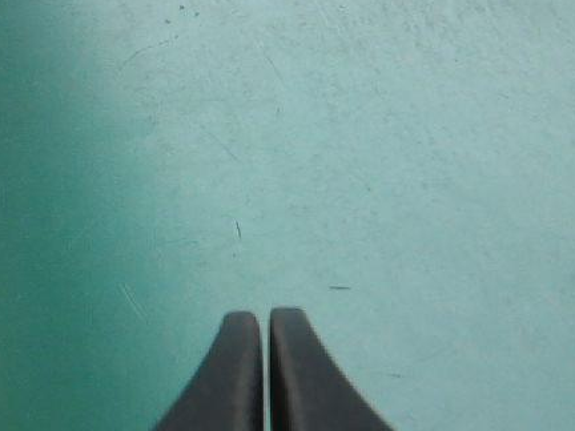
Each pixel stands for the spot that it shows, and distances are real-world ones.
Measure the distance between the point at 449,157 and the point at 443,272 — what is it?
0.200ft

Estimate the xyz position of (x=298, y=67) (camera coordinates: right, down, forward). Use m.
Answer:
(0.006, -0.078, 0.341)

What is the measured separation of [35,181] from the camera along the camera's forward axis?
301 mm

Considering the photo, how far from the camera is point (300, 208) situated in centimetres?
29.8

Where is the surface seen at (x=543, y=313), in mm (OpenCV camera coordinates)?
(105, 40, 279)

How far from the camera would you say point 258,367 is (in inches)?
3.80

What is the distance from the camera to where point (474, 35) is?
0.358 metres

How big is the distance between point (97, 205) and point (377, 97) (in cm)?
14.7

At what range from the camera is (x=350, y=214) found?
298 mm

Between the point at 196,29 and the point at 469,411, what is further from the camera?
the point at 196,29

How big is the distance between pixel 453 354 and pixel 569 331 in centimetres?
4.9

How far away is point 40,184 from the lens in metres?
0.300

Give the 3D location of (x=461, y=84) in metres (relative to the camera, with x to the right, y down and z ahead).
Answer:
(0.089, -0.067, 0.340)

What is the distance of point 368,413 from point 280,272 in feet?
0.652

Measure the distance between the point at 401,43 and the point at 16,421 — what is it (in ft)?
0.844

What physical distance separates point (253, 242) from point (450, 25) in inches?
6.74

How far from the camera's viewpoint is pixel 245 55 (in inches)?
13.55

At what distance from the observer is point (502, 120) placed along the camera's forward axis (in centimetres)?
32.9

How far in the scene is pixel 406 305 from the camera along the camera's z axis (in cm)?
27.7
